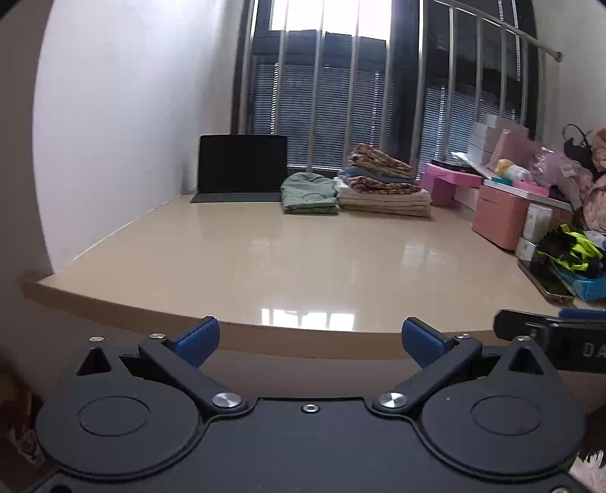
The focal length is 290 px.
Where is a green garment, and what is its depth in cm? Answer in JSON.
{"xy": [306, 192], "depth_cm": 76.4}
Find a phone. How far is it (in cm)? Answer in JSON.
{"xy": [545, 281], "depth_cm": 39.8}
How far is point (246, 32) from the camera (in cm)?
86.2
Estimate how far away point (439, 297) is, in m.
0.371
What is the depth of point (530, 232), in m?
0.493
